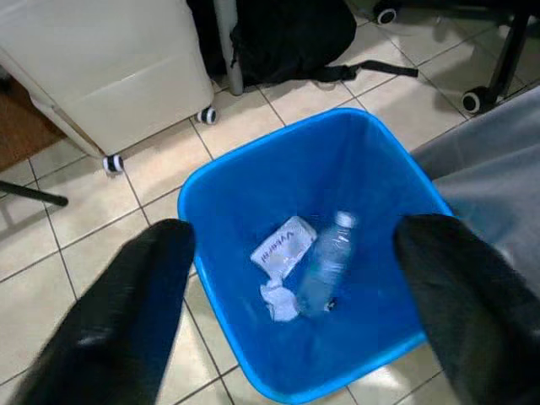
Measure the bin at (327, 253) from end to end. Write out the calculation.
True span ~ 27.1 cm
Edges: (268, 135), (383, 364)
Apparent span = sqrt((383 - 268)**2 + (364 - 135)**2) = 256 px
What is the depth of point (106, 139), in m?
0.72
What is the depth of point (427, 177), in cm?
37.9
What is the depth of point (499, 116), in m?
0.33
